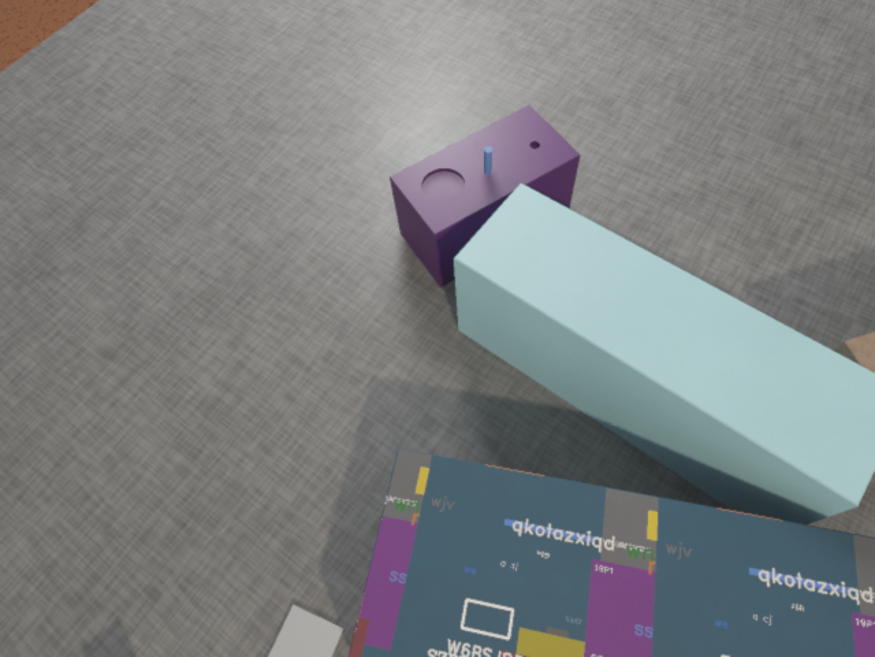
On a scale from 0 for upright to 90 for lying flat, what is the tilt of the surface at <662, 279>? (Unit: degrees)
90
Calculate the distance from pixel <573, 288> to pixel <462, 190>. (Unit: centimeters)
11.8
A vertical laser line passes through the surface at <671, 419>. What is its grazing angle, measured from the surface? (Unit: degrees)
0
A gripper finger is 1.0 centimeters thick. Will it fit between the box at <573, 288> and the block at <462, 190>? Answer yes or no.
yes
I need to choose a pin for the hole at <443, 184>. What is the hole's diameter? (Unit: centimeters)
3.0
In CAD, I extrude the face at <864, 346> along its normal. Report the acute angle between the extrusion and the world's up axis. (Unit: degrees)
0
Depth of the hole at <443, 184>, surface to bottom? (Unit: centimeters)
0.3
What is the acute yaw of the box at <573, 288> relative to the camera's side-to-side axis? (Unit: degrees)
38
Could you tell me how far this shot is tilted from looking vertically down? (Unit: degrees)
28
